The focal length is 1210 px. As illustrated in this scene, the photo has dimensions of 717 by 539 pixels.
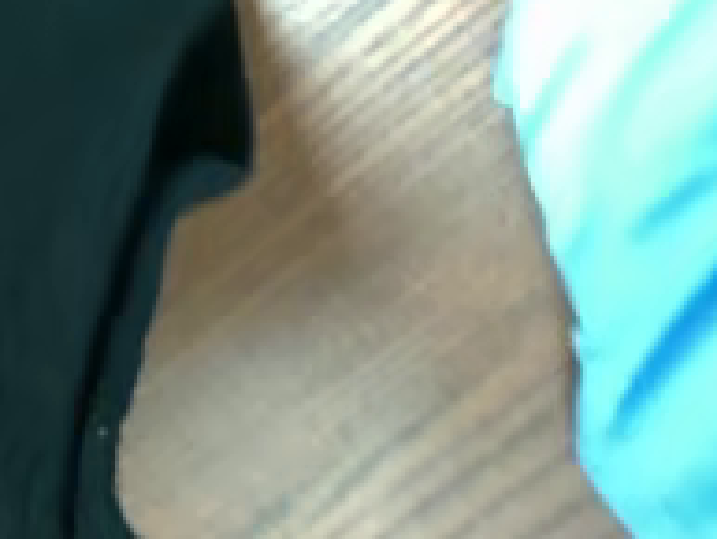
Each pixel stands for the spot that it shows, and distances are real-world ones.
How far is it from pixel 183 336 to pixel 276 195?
44 mm

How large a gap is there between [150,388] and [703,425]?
13.3 cm

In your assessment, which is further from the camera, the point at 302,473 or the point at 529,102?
the point at 302,473

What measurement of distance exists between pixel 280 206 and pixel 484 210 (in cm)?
4.9

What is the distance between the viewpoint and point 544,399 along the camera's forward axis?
31.3cm

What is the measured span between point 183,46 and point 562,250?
0.338ft

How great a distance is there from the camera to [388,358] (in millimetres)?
313

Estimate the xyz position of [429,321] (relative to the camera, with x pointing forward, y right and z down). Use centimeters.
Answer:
(31.2, 1.6, 1.3)

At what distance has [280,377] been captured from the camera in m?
0.32

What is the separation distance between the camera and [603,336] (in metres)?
0.30

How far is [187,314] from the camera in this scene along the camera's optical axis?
314mm

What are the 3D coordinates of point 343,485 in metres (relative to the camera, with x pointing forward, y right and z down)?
(0.318, -0.005, 0.055)

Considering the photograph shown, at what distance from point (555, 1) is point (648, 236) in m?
0.06

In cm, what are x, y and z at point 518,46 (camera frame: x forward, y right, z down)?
(29.6, 3.5, -5.2)

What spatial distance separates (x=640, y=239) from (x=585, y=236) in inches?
0.48

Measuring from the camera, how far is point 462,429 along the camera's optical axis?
315 millimetres

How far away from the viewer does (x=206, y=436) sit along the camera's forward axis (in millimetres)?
318

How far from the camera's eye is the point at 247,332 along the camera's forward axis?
0.31 m

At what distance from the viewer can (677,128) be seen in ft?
0.97
